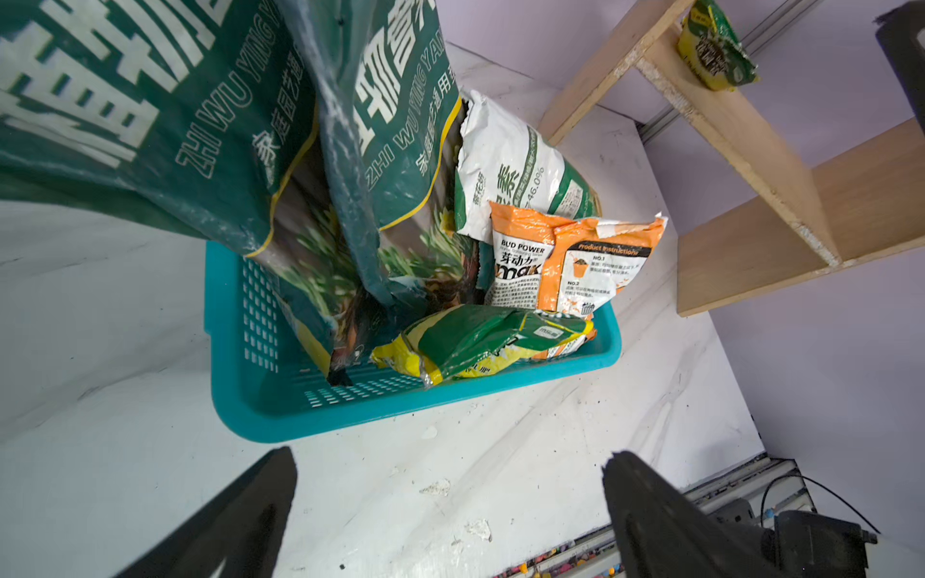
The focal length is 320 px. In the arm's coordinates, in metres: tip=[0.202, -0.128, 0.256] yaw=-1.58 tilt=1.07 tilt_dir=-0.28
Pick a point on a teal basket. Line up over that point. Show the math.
Teal basket: at (350, 415)
Going straight down, the gripper lands at: (336, 485)
Gap right in the image ≈ -0.014 m (as if seen from straight overhead; perspective puts the point's pixel right of the landing spot)
Gap up in the image ≈ 0.033 m
Image right, in the arm's axes = (cos(yaw), sin(yaw)) = (cos(-1.58), sin(-1.58)) = (-0.009, -1.000)
Image up, in the arm's axes = (-sin(yaw), cos(yaw)) = (1.000, -0.009)
Move = gap right · image right + gap up · image up = -0.014 · (-0.009, -1.000) + 0.033 · (1.000, -0.009) = (0.033, 0.014) m
New position = tip + move = (0.202, -0.128) + (0.033, 0.014) = (0.235, -0.114) m
Length of the move = √(0.033² + 0.014²) = 0.036 m
Lined up to begin with (within 0.02 m)? 0.036 ≥ 0.02, so no
